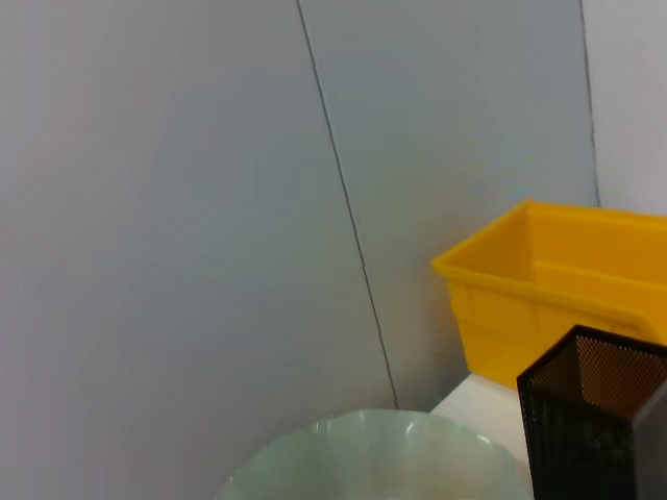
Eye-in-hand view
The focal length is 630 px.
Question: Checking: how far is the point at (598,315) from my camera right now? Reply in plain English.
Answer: I'd estimate 0.434 m.

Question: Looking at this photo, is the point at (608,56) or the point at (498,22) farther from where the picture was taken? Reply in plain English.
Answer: The point at (608,56).

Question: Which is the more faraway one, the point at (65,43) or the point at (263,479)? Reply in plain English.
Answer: The more distant is the point at (263,479).

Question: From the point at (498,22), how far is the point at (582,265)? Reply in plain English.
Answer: About 0.243 m.

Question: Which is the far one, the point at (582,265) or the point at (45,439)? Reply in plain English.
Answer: I think the point at (582,265).

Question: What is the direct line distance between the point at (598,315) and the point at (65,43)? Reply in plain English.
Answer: About 0.371 m, straight-line.

